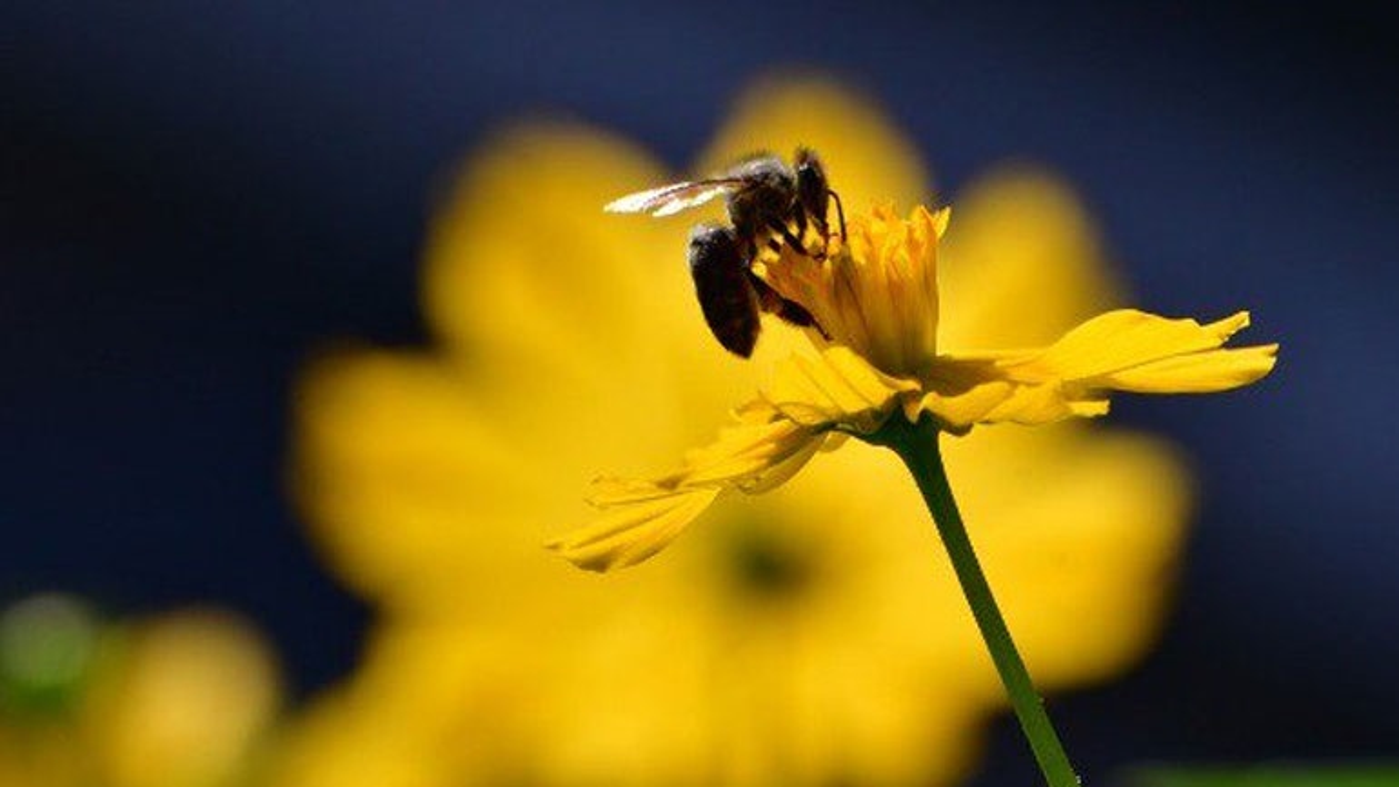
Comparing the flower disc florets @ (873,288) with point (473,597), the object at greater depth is point (473,597).
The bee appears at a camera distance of 29.6 cm.
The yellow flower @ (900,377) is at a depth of 26.4 cm.
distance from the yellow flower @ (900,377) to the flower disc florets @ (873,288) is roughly 0.7 cm
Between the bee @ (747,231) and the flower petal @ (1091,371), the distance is 5.6 cm.
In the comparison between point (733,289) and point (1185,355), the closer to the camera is point (1185,355).
